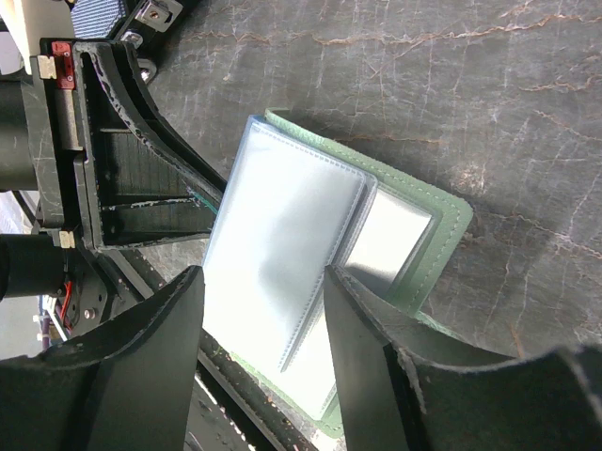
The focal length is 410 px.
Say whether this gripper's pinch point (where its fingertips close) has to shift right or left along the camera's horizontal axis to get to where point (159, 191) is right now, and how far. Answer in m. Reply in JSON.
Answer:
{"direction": "left", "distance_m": 0.061}

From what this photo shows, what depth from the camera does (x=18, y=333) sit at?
50.0 centimetres

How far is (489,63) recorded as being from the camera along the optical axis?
0.589 ft

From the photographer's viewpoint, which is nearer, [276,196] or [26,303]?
[276,196]

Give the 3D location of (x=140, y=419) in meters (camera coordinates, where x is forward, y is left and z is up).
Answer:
(0.072, 0.030, -0.036)

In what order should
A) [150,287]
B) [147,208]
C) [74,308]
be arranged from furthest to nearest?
[74,308] > [150,287] > [147,208]

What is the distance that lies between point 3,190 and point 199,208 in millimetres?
102

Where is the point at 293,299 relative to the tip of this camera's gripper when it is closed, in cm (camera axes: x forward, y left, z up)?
(1.0, -1.1, -1.1)

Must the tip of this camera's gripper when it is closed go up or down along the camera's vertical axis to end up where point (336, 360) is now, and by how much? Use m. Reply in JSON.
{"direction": "down", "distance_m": 0.023}

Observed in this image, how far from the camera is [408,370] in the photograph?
63 millimetres

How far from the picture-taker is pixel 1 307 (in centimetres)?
54.0

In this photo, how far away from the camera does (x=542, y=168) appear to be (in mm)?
166

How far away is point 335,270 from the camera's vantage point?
137mm

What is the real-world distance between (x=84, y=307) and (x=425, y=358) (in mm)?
387

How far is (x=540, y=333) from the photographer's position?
16.4 centimetres

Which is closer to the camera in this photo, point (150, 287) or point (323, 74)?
point (323, 74)

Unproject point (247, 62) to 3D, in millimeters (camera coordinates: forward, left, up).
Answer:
(267, 36, 108)

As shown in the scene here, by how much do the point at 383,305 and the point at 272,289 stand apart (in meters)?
0.067

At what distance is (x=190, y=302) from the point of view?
0.116 meters

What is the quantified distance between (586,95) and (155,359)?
0.174 m

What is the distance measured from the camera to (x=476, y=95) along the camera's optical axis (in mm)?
182

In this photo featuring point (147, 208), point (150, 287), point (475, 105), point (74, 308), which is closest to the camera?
point (475, 105)

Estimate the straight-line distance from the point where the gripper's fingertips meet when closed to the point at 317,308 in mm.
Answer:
26

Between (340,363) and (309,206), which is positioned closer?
(340,363)

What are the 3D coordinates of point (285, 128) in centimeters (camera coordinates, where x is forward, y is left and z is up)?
(16.4, 0.7, 3.9)

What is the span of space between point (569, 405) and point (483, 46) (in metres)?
0.181

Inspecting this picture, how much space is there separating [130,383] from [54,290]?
388mm
